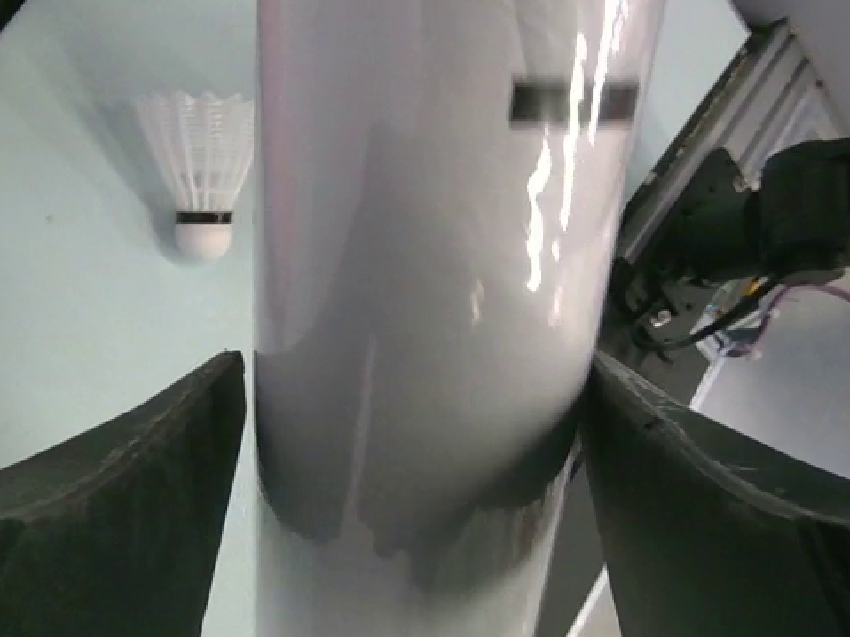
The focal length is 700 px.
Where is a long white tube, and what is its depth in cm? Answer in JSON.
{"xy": [462, 2], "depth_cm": 8.7}
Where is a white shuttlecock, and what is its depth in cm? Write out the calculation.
Position in the image: (203, 135)
Edges: (195, 96), (195, 258)
Size in pixels = 258 - 96 = 162 px
True size ≈ 7.9 cm
Depth = focal length × true size / size in pixels = 700 × 7.9 / 162 = 34.1 cm
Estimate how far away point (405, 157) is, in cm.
9.2
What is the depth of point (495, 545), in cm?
12.0
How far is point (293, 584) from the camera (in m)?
0.127
